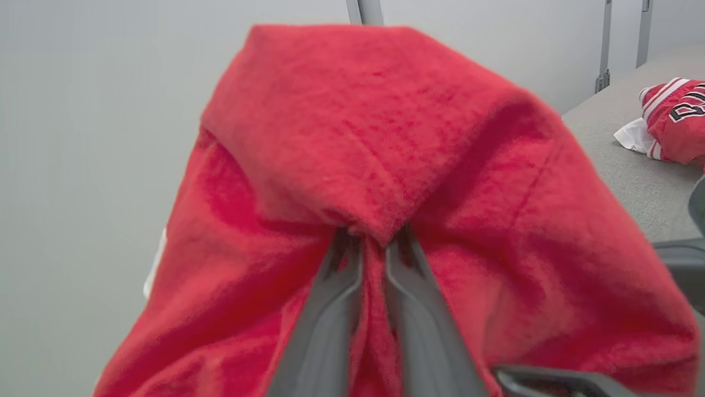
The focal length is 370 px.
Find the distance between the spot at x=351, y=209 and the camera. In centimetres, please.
8.4 centimetres or so.
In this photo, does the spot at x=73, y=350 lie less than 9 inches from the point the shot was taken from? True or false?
false
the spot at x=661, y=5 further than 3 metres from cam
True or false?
false
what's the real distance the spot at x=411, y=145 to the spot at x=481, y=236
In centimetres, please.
Roughly 3.0 centimetres in a straight line.
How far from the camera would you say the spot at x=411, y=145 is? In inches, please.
It's about 3.5 inches away.
